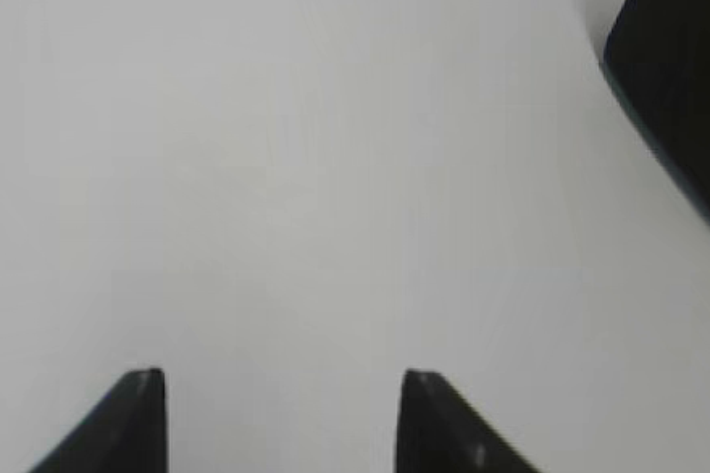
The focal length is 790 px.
- the black bag at (705, 68) side relative to gripper (left/right): right
- the black bag at (705, 68) depth estimate (centimeters): 37
- the black bag at (705, 68) vertical misalignment, end effector frame (centimeters): 1 up
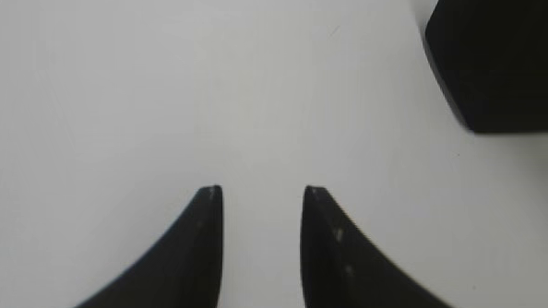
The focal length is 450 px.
- the black bag at (493, 41) side relative to gripper (left/right): right
- the black bag at (493, 41) depth estimate (centimeters): 37
